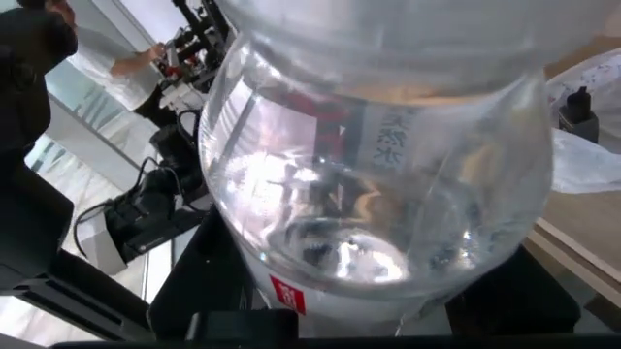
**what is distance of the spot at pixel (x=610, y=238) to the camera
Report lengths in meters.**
0.474 meters

